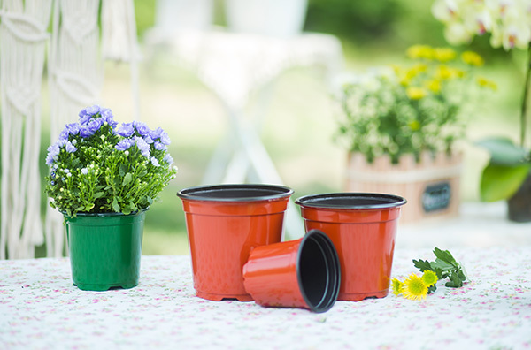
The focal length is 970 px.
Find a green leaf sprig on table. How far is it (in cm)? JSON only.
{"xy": [443, 269], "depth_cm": 118.4}
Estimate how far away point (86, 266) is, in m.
1.163
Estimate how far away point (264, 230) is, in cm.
111.9
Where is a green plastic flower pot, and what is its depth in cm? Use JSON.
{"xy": [104, 249], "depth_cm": 115.8}
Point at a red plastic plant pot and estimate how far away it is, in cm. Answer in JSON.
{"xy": [230, 232], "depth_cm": 110.7}
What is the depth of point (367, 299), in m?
1.126
